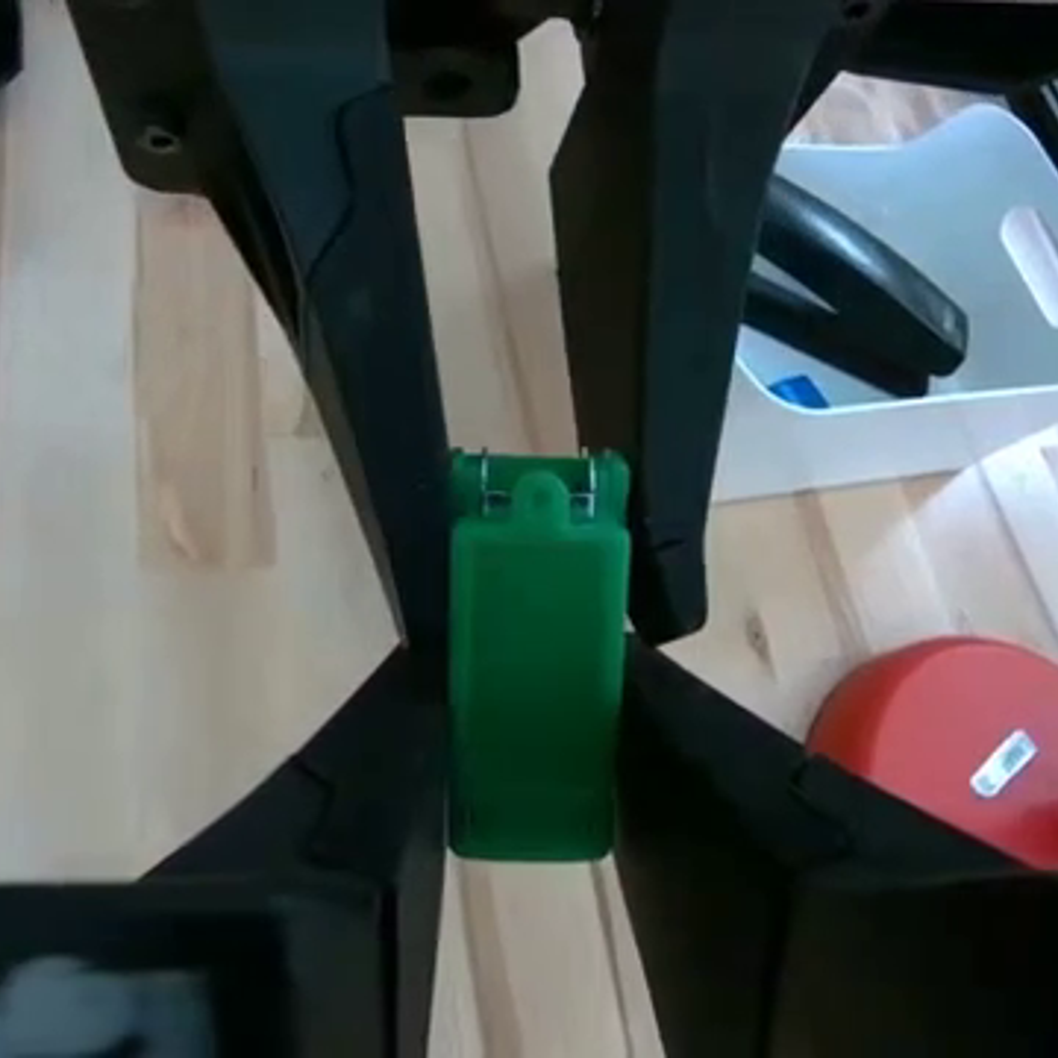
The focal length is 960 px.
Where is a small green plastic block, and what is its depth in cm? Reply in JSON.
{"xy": [542, 533], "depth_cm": 8.9}
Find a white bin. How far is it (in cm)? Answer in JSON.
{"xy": [938, 189], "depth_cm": 41.1}
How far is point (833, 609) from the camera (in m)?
0.368
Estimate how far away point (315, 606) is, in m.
0.312
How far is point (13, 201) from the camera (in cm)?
34.6
